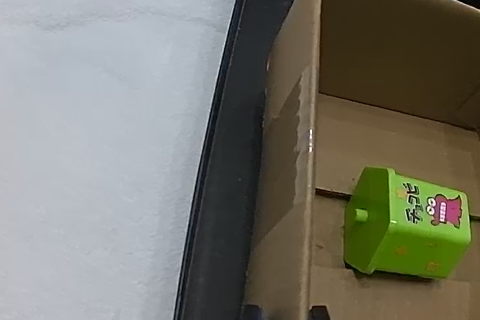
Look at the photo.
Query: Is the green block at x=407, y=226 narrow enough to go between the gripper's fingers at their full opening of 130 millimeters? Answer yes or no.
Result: yes
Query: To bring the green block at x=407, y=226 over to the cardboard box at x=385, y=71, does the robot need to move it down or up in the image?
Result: up
